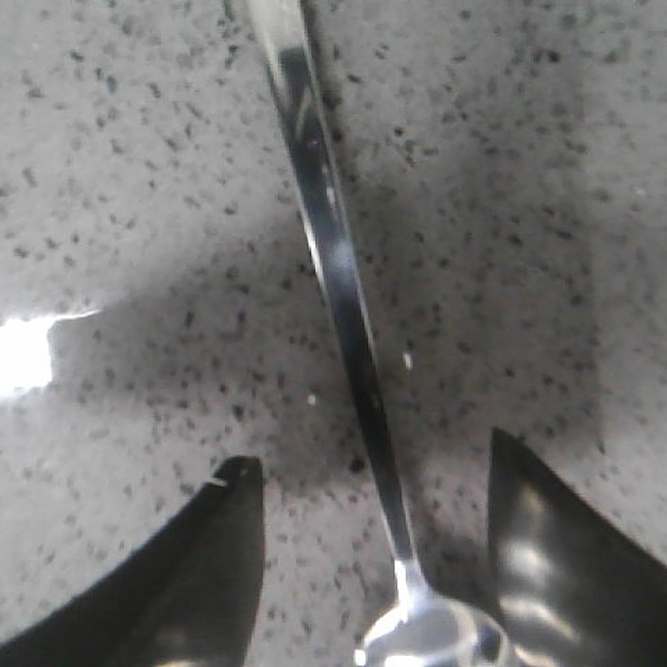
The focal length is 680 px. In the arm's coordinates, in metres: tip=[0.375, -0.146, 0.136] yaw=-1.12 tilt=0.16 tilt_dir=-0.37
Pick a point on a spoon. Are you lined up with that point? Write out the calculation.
Spoon: at (430, 631)
Where the gripper would land: (370, 446)
Error right in the image ~ 0.011 m
Error up in the image ~ -0.041 m
Image right, in the arm's axes = (cos(yaw), sin(yaw)) = (cos(-1.12), sin(-1.12)) = (0.436, -0.900)
Image up, in the arm's axes = (-sin(yaw), cos(yaw)) = (0.900, 0.436)
Move = error right * image right + error up * image up = 0.011 * (0.436, -0.900) + (-0.041) * (0.900, 0.436) = (-0.032, -0.028) m
Goal = tip + move = (0.375, -0.146) + (-0.032, -0.028) = (0.343, -0.174) m
Length of the move = sqrt((-0.032)**2 + (-0.028)**2) = 0.043 m
Lined up (within 0.02 m)? 0.043 >= 0.02, so no
